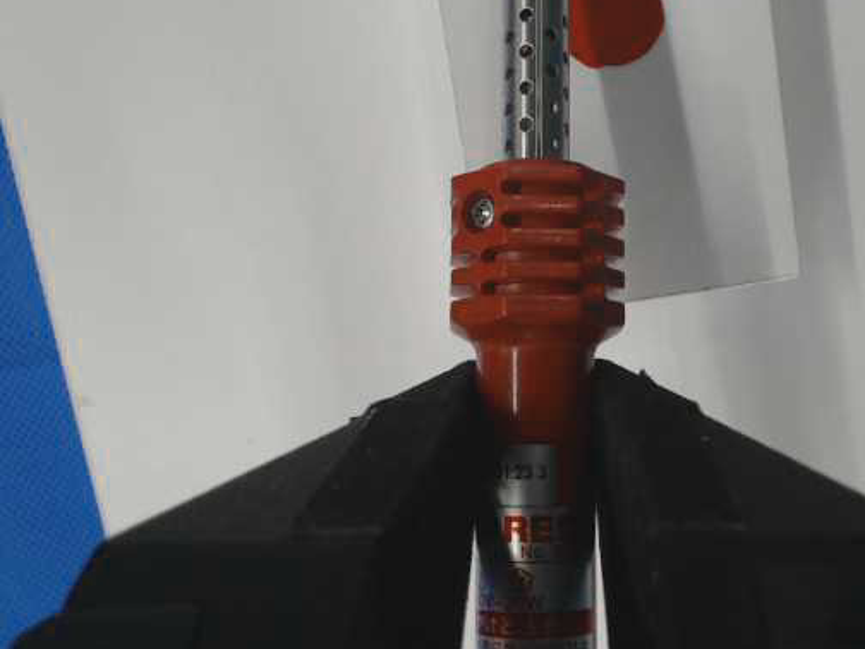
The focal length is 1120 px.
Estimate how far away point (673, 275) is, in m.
0.19
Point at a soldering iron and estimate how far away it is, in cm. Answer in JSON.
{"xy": [534, 251], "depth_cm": 14.6}
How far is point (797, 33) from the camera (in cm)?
20.3
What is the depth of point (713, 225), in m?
0.19
